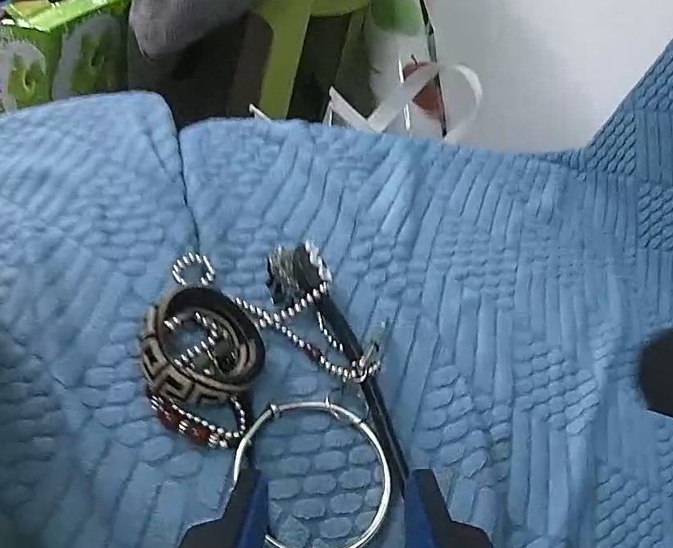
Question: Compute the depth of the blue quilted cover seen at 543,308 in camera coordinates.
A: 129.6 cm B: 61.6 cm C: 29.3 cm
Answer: C

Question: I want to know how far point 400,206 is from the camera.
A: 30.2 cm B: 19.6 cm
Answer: A

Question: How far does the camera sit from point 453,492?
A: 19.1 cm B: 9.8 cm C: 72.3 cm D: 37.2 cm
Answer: A

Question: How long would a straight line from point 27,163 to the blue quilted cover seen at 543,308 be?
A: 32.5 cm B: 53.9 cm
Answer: A

